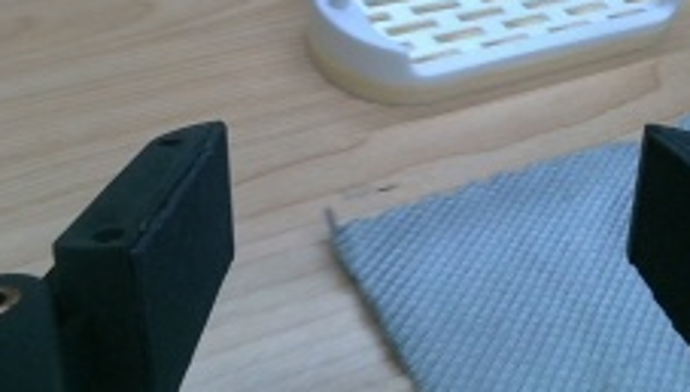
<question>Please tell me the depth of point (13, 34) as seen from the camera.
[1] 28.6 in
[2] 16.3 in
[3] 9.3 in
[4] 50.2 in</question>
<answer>[3] 9.3 in</answer>
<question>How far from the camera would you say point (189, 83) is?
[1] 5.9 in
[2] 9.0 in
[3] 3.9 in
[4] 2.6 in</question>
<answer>[2] 9.0 in</answer>
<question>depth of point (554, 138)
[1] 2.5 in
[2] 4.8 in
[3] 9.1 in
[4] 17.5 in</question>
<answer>[3] 9.1 in</answer>
